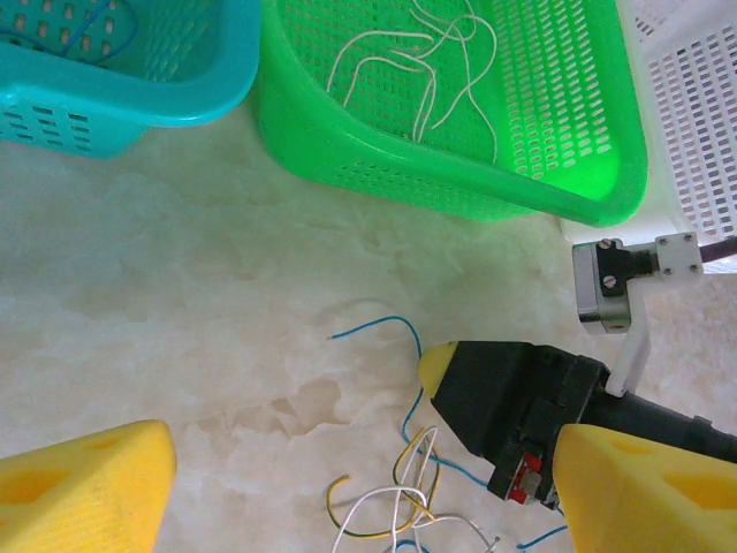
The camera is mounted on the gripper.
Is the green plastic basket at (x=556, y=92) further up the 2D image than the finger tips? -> Yes.
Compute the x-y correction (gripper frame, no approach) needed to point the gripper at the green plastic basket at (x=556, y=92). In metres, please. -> Go 0.145 metres right and 0.050 metres up.
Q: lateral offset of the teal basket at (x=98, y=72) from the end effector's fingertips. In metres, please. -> 0.074 metres left, approximately.
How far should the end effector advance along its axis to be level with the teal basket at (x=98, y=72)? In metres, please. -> About 0.067 metres.
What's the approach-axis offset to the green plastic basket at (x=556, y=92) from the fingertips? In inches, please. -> Approx. 11.7 inches.
